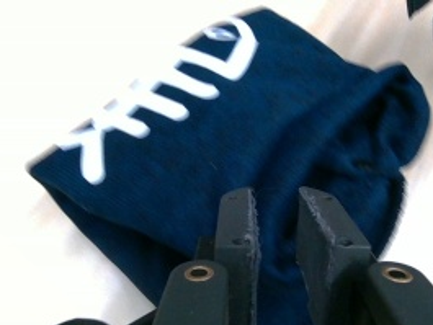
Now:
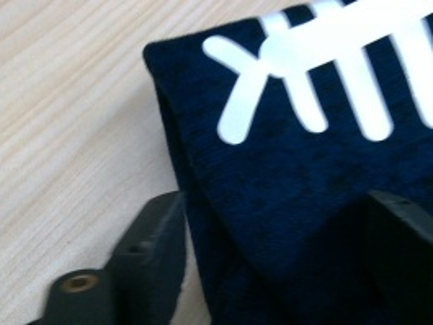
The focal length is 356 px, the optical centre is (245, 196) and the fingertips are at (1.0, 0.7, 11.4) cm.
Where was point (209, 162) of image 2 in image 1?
[93, 199]
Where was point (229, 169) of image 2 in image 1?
[105, 194]
